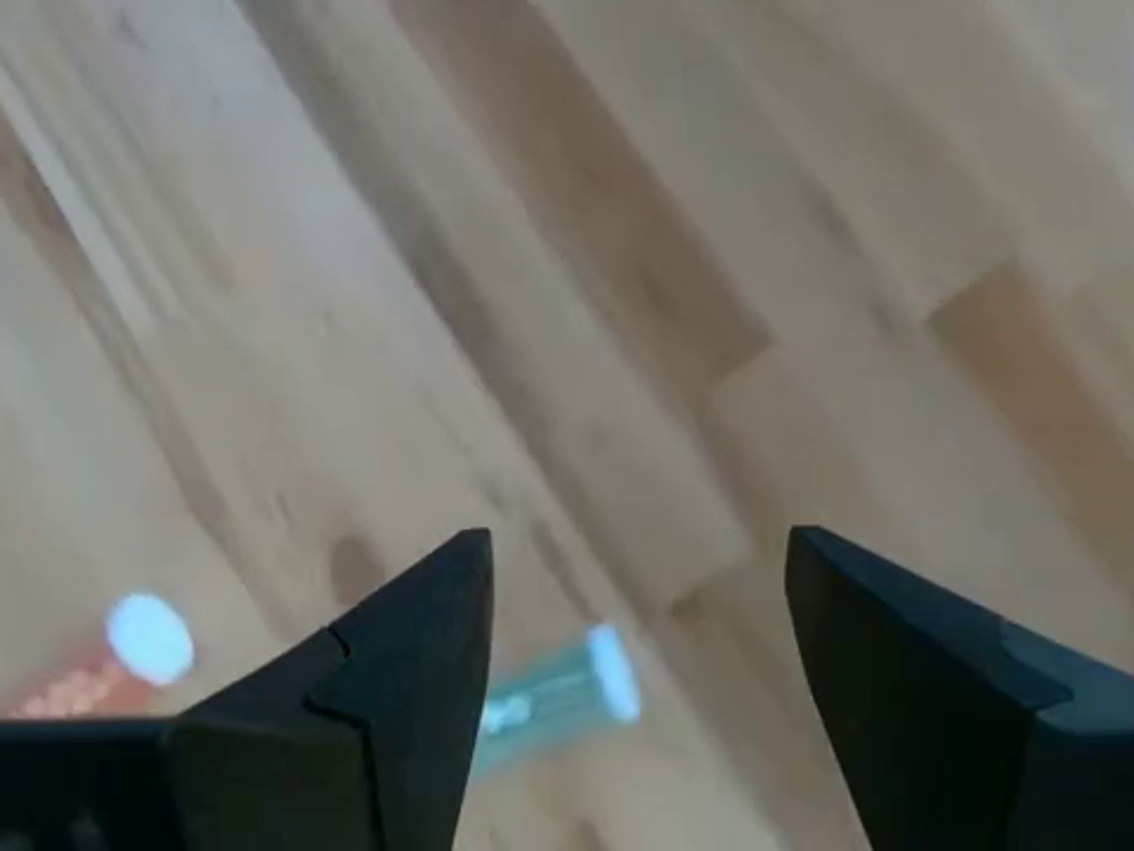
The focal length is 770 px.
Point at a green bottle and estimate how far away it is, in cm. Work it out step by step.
Position in the image: (558, 689)
Opposite edges: (531, 664), (560, 741)
Apparent size = √((560 − 531)² + (741 − 664)²) = 82 px
True size ≈ 2.5 cm
Distance from the camera = focal length × true size / apparent size = 770 × 2.5 / 82 = 23.5 cm
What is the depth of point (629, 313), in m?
0.252
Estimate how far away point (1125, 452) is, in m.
0.246
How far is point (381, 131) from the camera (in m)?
0.262
